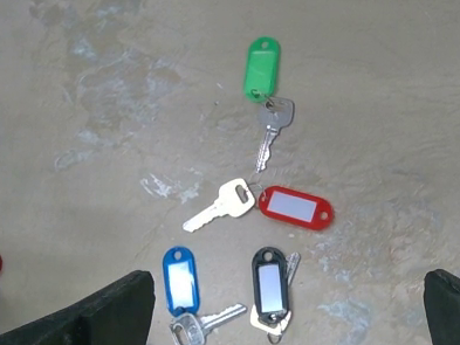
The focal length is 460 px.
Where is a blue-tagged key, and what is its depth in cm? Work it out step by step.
Position in the image: (180, 274)
Edge pixels: (176, 247), (184, 313)
Span in the image = sqrt((184 - 176)**2 + (313 - 247)**2) = 66 px
True span ~ 4.5 cm
Distance from the camera = focal length * true span / span in the image = 460 * 4.5 / 66 = 31.4 cm
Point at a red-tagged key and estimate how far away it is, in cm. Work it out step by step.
Position in the image: (281, 204)
Edge pixels: (260, 197), (332, 218)
Span in the image = sqrt((332 - 260)**2 + (218 - 197)**2) = 75 px
True span ~ 4.9 cm
Distance from the camera = focal length * true span / span in the image = 460 * 4.9 / 75 = 30.1 cm
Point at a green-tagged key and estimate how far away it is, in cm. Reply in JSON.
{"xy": [263, 55], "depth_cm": 31.9}
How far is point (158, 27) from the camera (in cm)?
34.3
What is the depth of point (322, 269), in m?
0.292
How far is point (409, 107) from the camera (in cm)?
29.6
